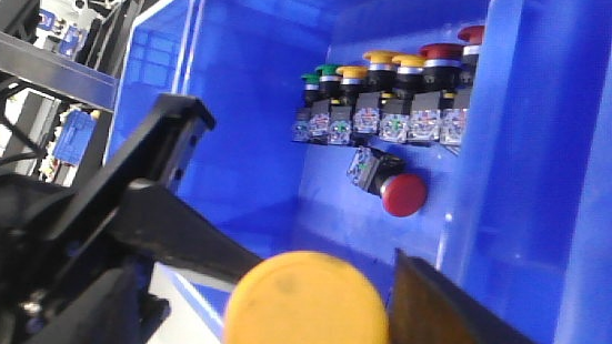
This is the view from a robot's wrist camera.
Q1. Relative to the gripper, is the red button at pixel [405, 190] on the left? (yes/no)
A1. No.

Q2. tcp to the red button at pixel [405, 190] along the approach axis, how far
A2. Around 31 centimeters.

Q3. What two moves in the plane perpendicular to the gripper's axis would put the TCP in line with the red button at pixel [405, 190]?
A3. Right by 12 centimeters and down by 11 centimeters.

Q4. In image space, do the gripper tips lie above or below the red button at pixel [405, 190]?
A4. Below.

